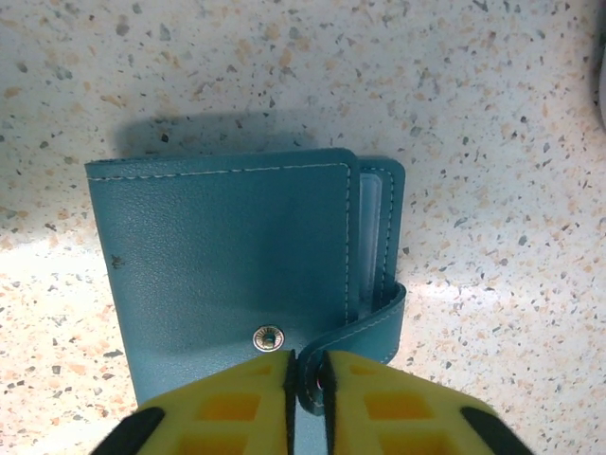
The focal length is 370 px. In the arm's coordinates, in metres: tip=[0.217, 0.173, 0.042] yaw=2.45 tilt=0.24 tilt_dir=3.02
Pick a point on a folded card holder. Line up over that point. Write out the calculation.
Folded card holder: at (228, 250)
Going straight down, the gripper lands at: (309, 369)
Offset right in the picture ≈ -0.018 m
Offset up in the picture ≈ 0.028 m
Picture right, in the arm's axes = (cos(yaw), sin(yaw)) = (cos(2.45), sin(2.45)) = (-0.770, 0.638)
Picture up, in the arm's axes = (-sin(yaw), cos(yaw)) = (-0.638, -0.770)
Move = offset right × picture right + offset up × picture up = -0.018 × (-0.770, 0.638) + 0.028 × (-0.638, -0.770) = (-0.004, -0.033) m
New position = tip + move = (0.217, 0.173) + (-0.004, -0.033) = (0.213, 0.140) m
Distance to move = √((-0.004)² + (-0.033)²) = 0.033 m
Lined up before the move (within 0.02 m)? 0.033 ≥ 0.02, so no
